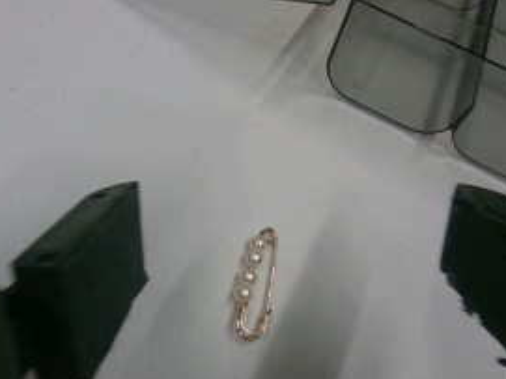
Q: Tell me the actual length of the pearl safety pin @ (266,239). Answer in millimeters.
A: 35 mm
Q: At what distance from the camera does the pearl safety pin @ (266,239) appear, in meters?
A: 0.141 m
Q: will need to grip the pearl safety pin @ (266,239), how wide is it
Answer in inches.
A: 0.5 in
